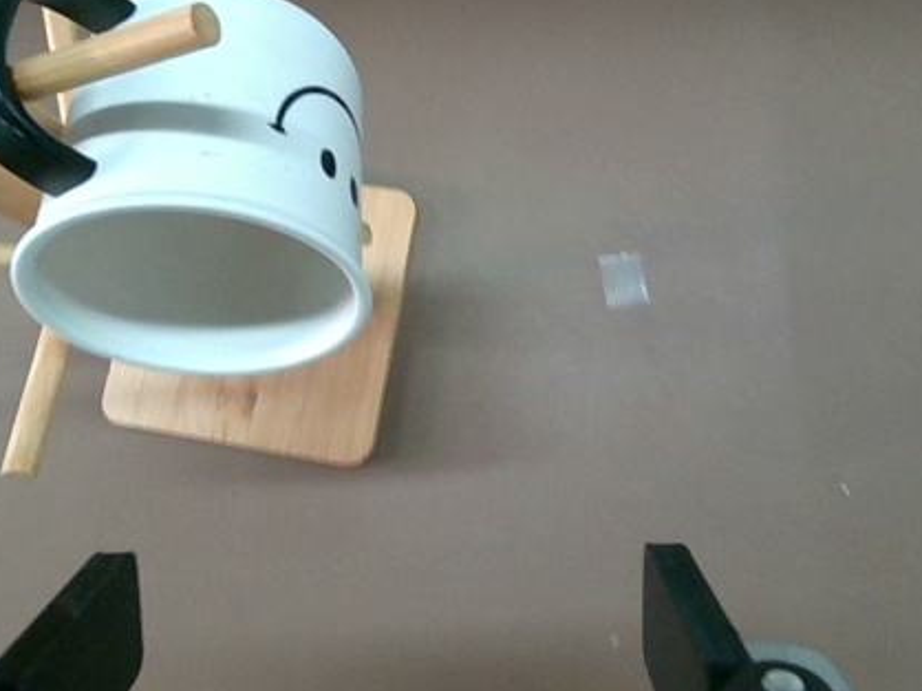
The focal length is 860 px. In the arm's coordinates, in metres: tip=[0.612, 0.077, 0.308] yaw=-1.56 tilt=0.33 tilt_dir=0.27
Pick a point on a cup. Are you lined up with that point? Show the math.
Cup: pixel (212, 179)
Spot straight below the gripper: (488, 487)
Offset right in the image ~ -0.047 m
Offset up in the image ~ 0.087 m
Image right, in the arm's axes = (cos(yaw), sin(yaw)) = (cos(-1.56), sin(-1.56)) = (0.011, -1.000)
Image up, in the arm's axes = (-sin(yaw), cos(yaw)) = (1.000, 0.011)
Move = offset right * image right + offset up * image up = -0.047 * (0.011, -1.000) + 0.087 * (1.000, 0.011) = (0.086, 0.048) m
New position = tip + move = (0.612, 0.077) + (0.086, 0.048) = (0.698, 0.125) m
Length of the move = sqrt(0.086**2 + 0.048**2) = 0.098 m
Lined up (within 0.02 m)? 0.098 >= 0.02, so no
